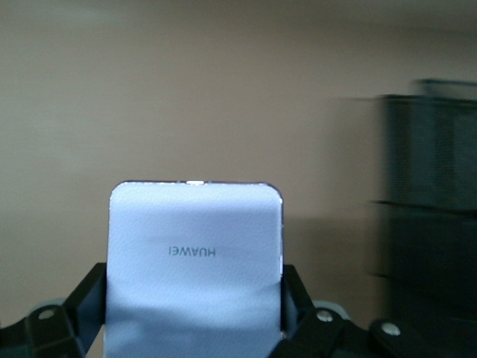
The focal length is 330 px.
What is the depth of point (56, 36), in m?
0.370
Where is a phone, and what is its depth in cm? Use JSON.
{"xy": [195, 246], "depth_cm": 13.7}
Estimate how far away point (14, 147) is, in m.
0.357
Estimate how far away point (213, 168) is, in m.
0.382
